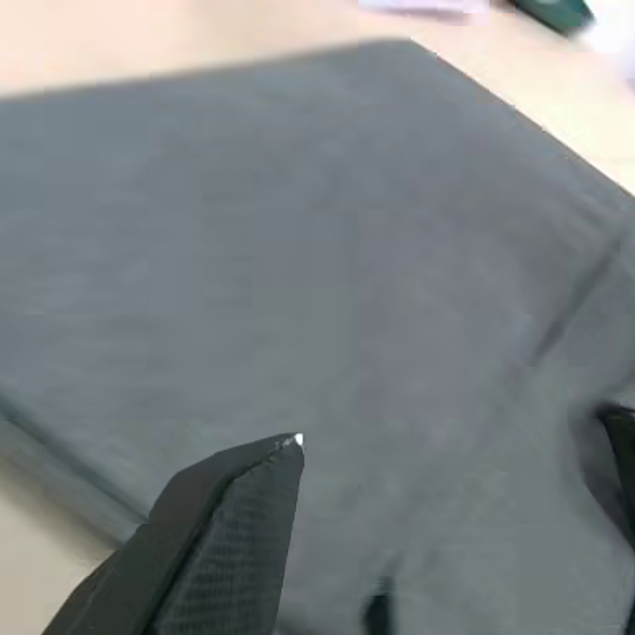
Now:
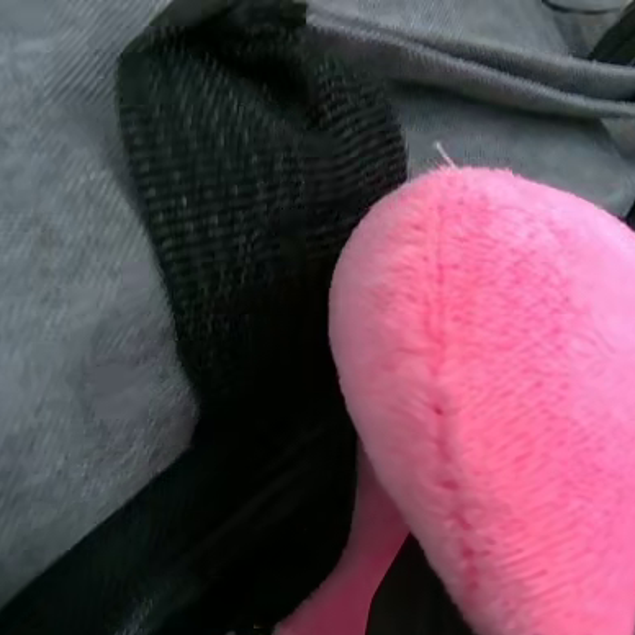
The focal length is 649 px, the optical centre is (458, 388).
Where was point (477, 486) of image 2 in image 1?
out of view
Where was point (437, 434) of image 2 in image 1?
out of view
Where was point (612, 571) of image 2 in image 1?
out of view
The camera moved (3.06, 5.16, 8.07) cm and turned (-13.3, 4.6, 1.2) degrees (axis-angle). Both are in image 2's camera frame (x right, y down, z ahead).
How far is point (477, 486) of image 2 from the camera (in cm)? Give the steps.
Match in image 1: out of view, so can't triangulate
Depth ≈ 5.5 cm
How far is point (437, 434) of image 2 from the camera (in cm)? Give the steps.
Match in image 1: out of view, so can't triangulate
Depth ≈ 5.5 cm
